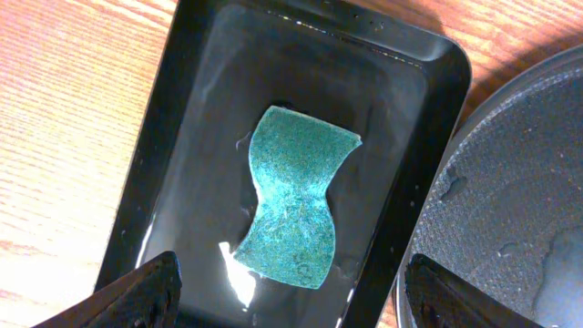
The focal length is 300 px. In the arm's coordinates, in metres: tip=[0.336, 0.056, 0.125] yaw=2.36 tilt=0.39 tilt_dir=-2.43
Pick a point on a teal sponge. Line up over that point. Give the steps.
Teal sponge: at (293, 208)
Where the gripper would land: (287, 202)
Error right in the image ≈ 0.005 m
Error up in the image ≈ -0.004 m
Image right, in the arm's axes = (cos(yaw), sin(yaw)) = (cos(2.36), sin(2.36)) = (-0.710, 0.704)
Image up, in the arm's axes = (-sin(yaw), cos(yaw)) = (-0.704, -0.710)
Move = error right × image right + error up × image up = 0.005 × (-0.710, 0.704) + (-0.004) × (-0.704, -0.710) = (-0.001, 0.006) m
Goal = tip + move = (0.336, 0.056) + (-0.001, 0.006) = (0.335, 0.062) m
Length of the move = √((-0.001)² + 0.006²) = 0.006 m
Lined up before moving (within 0.02 m)? 0.006 < 0.02, so yes
